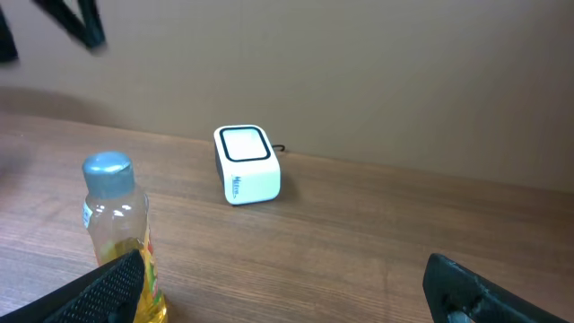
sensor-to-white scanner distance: 18 inches.
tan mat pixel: Not in the image.
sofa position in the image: Can't see any sofa.
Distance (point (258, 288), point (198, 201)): 7 inches.
